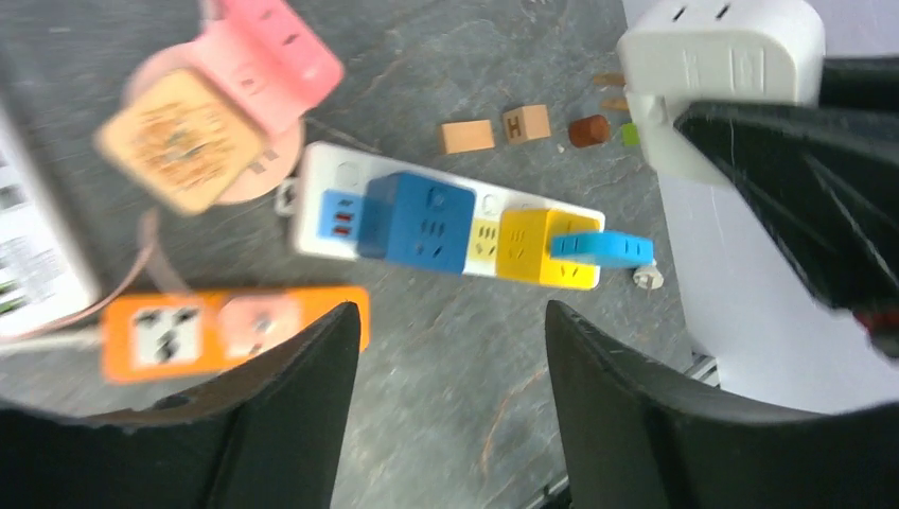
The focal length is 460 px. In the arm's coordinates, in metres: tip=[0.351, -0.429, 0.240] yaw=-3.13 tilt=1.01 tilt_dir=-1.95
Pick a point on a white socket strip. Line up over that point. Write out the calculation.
White socket strip: pixel (338, 169)
Spot straight below the gripper: (307, 287)
Gap right in the image ~ 0.021 m
Gap up in the image ~ 0.084 m
Image right, in the arm's axes = (cos(yaw), sin(yaw)) = (cos(-3.13), sin(-3.13)) = (-1.000, -0.012)
Image up, in the arm's axes = (-sin(yaw), cos(yaw)) = (0.012, -1.000)
Move = gap right * image right + gap up * image up = 0.021 * (-1.000, -0.012) + 0.084 * (0.012, -1.000) = (-0.020, -0.084) m
New position = tip + move = (0.351, -0.429) + (-0.020, -0.084) = (0.331, -0.513) m
Distance to move = sqrt((-0.020)**2 + (-0.084)**2) = 0.086 m
Lined up to begin with (within 0.02 m)? 0.086 >= 0.02, so no
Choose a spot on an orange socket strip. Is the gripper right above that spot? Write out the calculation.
Orange socket strip: pixel (166, 341)
Spot straight below the gripper: (307, 287)
Gap right in the image ~ -0.083 m
Gap up in the image ~ -0.029 m
Image right, in the arm's axes = (cos(yaw), sin(yaw)) = (cos(-3.13), sin(-3.13)) = (-1.000, -0.012)
Image up, in the arm's axes = (-sin(yaw), cos(yaw)) = (0.012, -1.000)
Move = gap right * image right + gap up * image up = -0.083 * (-1.000, -0.012) + (-0.029) * (0.012, -1.000) = (0.083, 0.030) m
New position = tip + move = (0.351, -0.429) + (0.083, 0.030) = (0.434, -0.399) m
Distance to move = sqrt(0.083**2 + 0.030**2) = 0.088 m
Lined up (within 0.02 m)? 0.088 >= 0.02, so no
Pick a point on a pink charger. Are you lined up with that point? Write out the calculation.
Pink charger: pixel (260, 82)
Spot straight below the gripper: (307, 287)
Gap right in the image ~ -0.040 m
Gap up in the image ~ 0.113 m
Image right, in the arm's axes = (cos(yaw), sin(yaw)) = (cos(-3.13), sin(-3.13)) = (-1.000, -0.012)
Image up, in the arm's axes = (-sin(yaw), cos(yaw)) = (0.012, -1.000)
Move = gap right * image right + gap up * image up = -0.040 * (-1.000, -0.012) + 0.113 * (0.012, -1.000) = (0.041, -0.113) m
New position = tip + move = (0.351, -0.429) + (0.041, -0.113) = (0.392, -0.542) m
Distance to move = sqrt(0.041**2 + (-0.113)**2) = 0.120 m
Lined up (within 0.02 m)? 0.120 >= 0.02, so no
